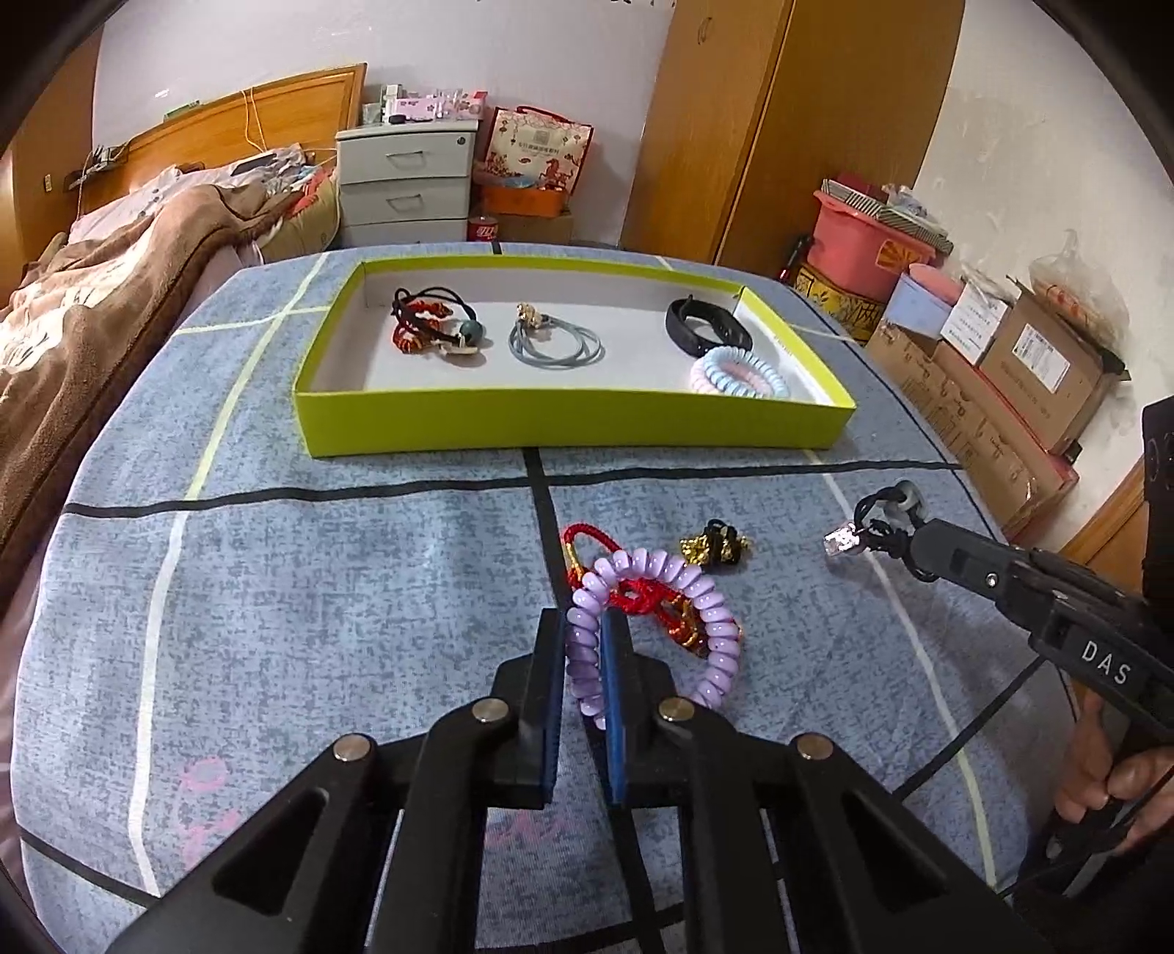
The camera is 5.3 inches above the table.
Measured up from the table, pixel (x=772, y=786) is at 2.4 inches.
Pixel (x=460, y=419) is 0.7 inches above the table.
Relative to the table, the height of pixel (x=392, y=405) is 1.0 inches.
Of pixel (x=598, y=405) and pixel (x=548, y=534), pixel (x=548, y=534) is lower.
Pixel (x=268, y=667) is 0.0 inches above the table.
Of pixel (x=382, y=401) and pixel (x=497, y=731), pixel (x=497, y=731) is higher.
